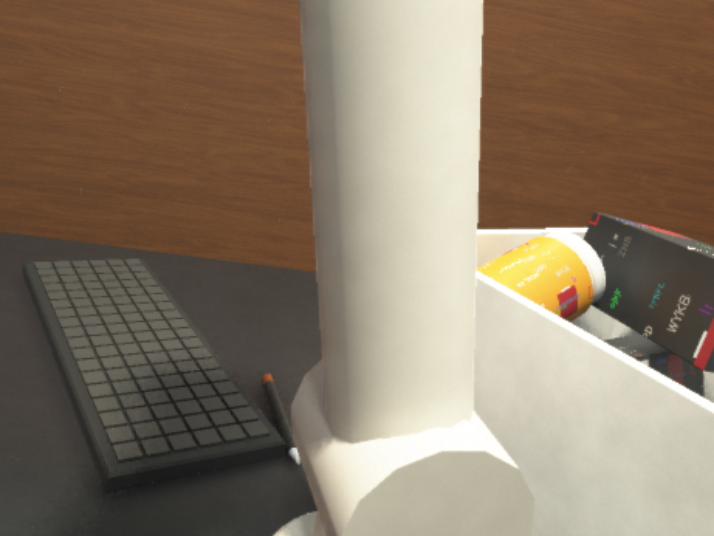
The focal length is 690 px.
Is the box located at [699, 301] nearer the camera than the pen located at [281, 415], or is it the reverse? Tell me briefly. The box sits closer.
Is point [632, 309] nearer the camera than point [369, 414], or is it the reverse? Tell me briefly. Point [369, 414] sits closer.
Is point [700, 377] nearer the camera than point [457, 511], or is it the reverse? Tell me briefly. Point [457, 511] sits closer.
